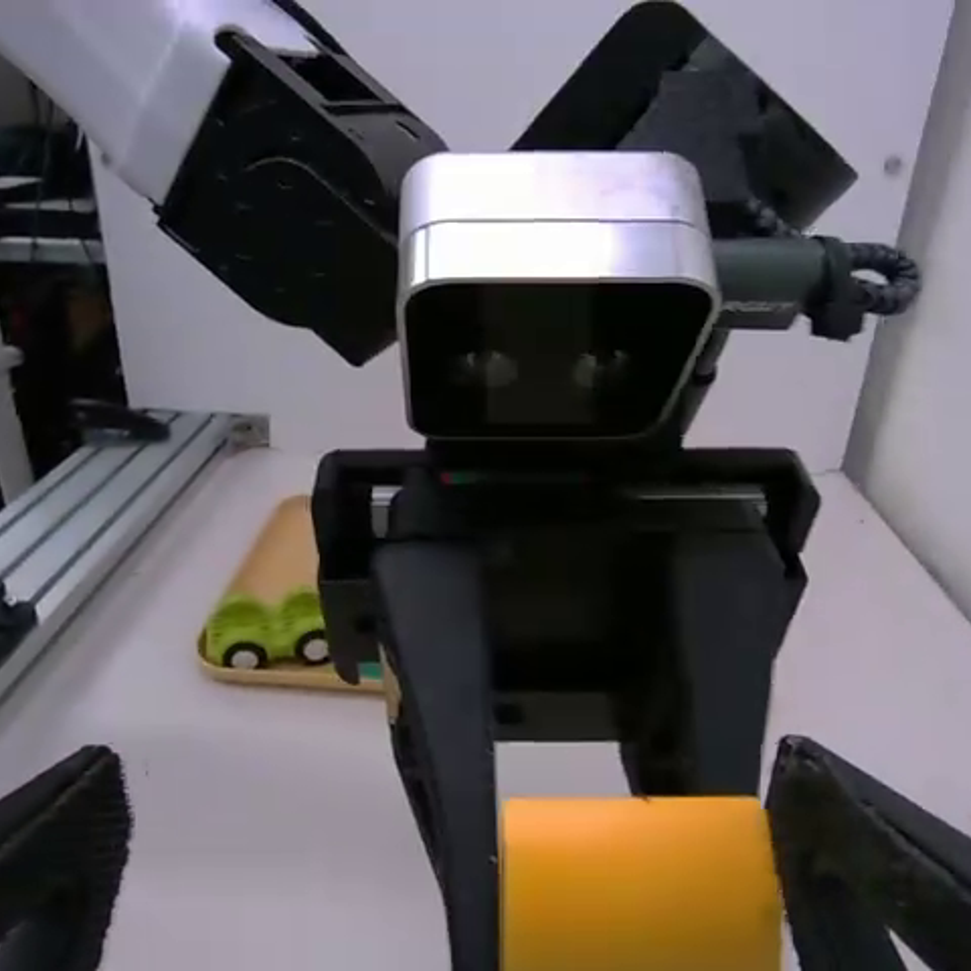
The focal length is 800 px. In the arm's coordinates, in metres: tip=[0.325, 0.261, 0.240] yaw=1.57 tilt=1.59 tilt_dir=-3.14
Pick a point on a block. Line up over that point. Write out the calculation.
Block: pixel (640, 887)
Spot straight below the gripper: (441, 946)
Offset right in the image ≈ 0.021 m
Offset up in the image ≈ -0.013 m, ignoring height (the point only appears above the landing spot because of the viewpoint)
Image right, in the arm's axes = (cos(yaw), sin(yaw)) = (cos(1.57), sin(1.57)) = (0.001, 1.000)
Image up, in the arm's axes = (-sin(yaw), cos(yaw)) = (-1.000, 0.001)
Move = offset right · image right + offset up · image up = 0.021 · (0.001, 1.000) + (-0.013) · (-1.000, 0.001) = (0.013, 0.021) m
Target = tip + move = (0.325, 0.261) + (0.013, 0.021) = (0.338, 0.282) m
Distance to move = √(0.013² + 0.021²) = 0.025 m
Already lined up (within 0.02 m)? 0.025 ≥ 0.02, so no
